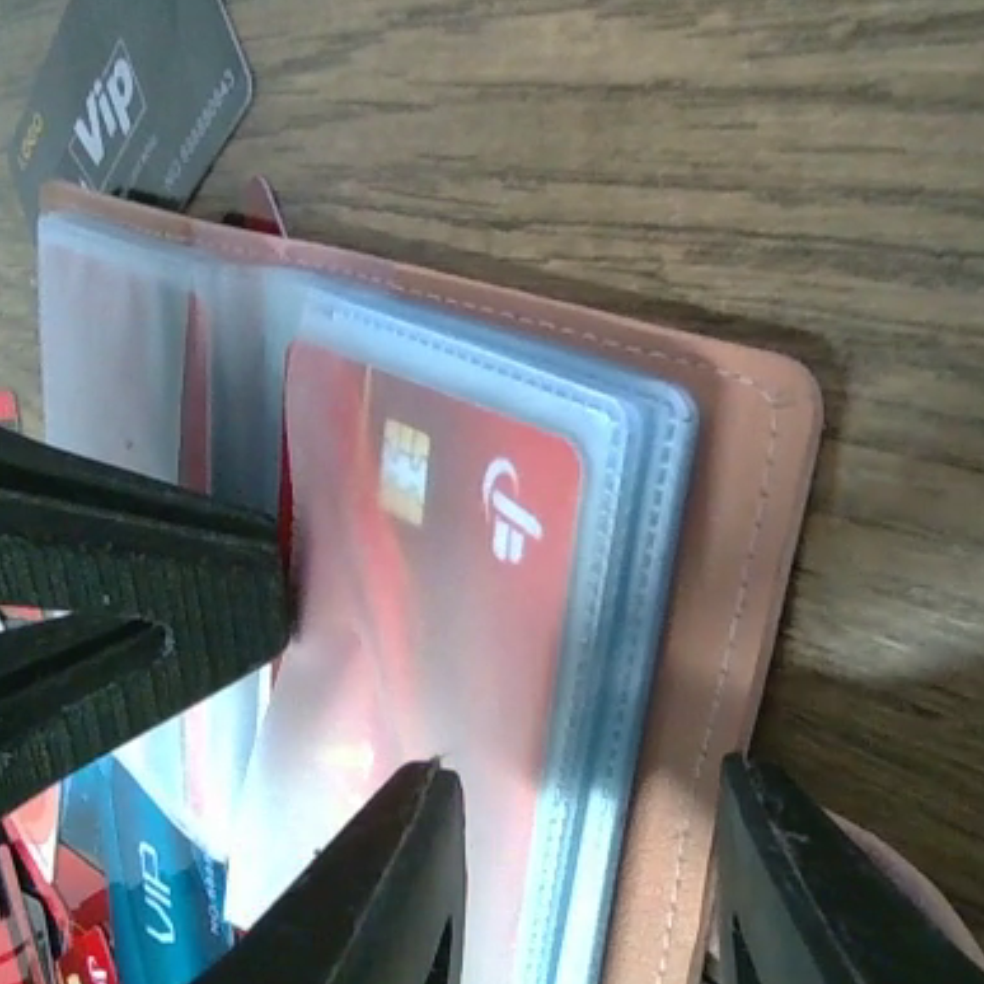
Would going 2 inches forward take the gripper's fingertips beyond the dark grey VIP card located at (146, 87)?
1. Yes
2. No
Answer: 2
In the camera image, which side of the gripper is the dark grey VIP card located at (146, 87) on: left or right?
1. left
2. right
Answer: 1
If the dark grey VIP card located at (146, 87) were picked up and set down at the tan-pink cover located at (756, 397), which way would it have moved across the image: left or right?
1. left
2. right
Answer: 2
